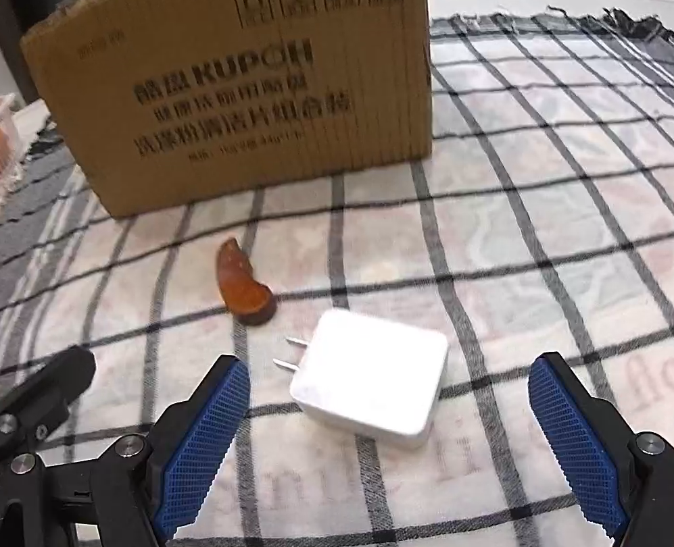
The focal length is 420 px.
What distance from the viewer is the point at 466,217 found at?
0.724 ft

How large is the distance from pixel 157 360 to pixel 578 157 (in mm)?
283

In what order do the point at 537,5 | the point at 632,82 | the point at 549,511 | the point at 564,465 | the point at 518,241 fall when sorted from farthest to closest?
the point at 537,5
the point at 632,82
the point at 518,241
the point at 549,511
the point at 564,465

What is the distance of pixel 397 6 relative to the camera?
0.569 feet

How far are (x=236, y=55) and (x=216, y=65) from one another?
0.039 feet

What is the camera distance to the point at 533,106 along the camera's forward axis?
0.911ft

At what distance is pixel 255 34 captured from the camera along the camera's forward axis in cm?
18.2

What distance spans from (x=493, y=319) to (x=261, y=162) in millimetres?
162

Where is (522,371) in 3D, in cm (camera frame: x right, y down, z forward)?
(7.8, 4.3, 16.2)

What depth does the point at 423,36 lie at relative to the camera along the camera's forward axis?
0.615 ft

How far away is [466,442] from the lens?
150 millimetres

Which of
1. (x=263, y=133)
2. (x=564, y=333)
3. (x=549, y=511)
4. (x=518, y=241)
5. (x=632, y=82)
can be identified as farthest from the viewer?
(x=632, y=82)

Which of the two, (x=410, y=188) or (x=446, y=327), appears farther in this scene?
(x=410, y=188)

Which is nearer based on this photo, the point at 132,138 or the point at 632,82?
the point at 132,138

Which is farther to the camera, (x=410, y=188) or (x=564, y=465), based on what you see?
(x=410, y=188)

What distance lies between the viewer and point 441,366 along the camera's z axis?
0.149 m

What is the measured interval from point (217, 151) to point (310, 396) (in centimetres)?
15.9

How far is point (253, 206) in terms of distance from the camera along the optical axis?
0.258 m

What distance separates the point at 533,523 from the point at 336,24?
0.779 feet

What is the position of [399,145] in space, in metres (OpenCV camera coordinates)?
(0.037, -0.078, 0.244)

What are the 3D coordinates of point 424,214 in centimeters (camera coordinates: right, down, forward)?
(4.8, -3.3, 22.7)

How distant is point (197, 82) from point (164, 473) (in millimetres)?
195

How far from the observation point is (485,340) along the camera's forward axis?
175 mm
